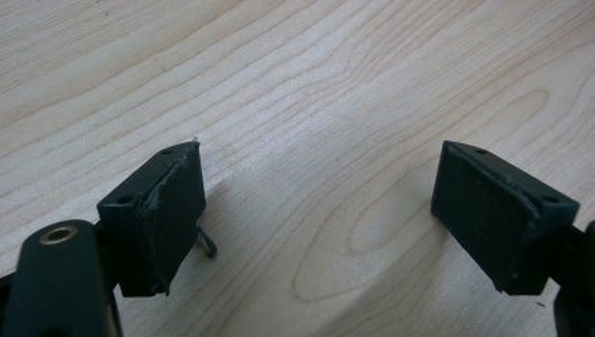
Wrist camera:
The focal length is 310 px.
> Which object has the greater depth, the spot at column 498, row 302 or the spot at column 143, row 68?
The spot at column 143, row 68
> Which is closer to where the photo was taken from, the spot at column 526, row 127 or the spot at column 560, row 239?
The spot at column 560, row 239
> depth check: the spot at column 166, row 274 beyond the spot at column 578, row 157?
No
> What's the distance between the spot at column 528, row 288 and the spot at column 143, row 68, in centimetres? Round it.
14 centimeters
> If I drew a straight line from the spot at column 526, row 127 to the spot at column 166, row 274, how long would it be, in centimetres? Round it.
13 centimeters
